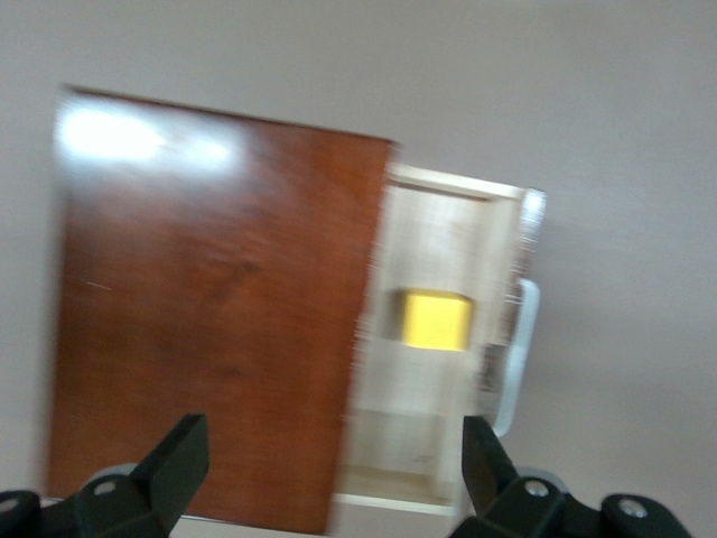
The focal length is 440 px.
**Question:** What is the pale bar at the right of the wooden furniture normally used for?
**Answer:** It is a handle used for pulling a drawer open and pushing it closed.

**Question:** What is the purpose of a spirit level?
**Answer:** A spirit level shows whether a surface is perfectly horizontal or vertical.

**Question:** Which lies at the greater depth: the spot at pixel (583, 386) or the block at pixel (435, 318)? Answer in JSON.
**Answer:** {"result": "spot at pixel (583, 386)"}

**Question:** The spot at pixel (602, 387): less than 100cm from camera? Answer in JSON.
**Answer:** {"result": true}

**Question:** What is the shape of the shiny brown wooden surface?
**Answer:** Flat and rectangular

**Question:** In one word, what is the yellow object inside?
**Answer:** Drawer

